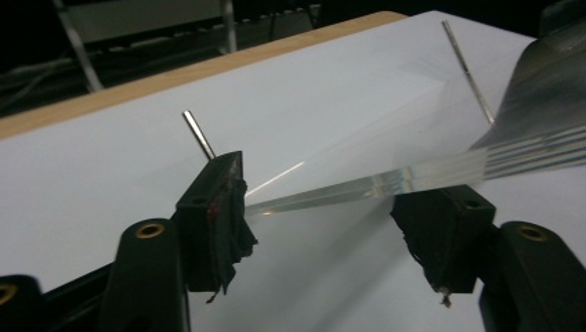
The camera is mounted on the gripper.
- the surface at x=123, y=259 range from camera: 60 millimetres.
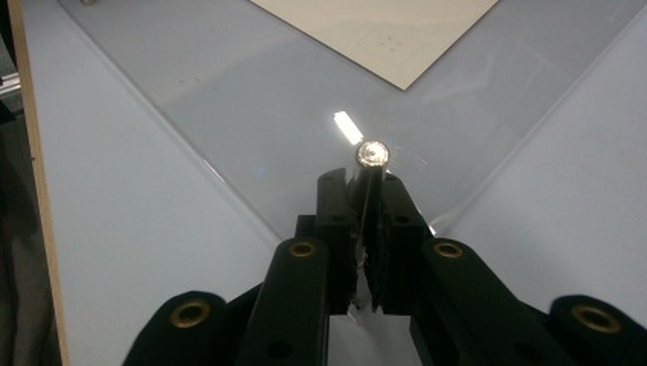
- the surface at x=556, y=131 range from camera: 144 millimetres.
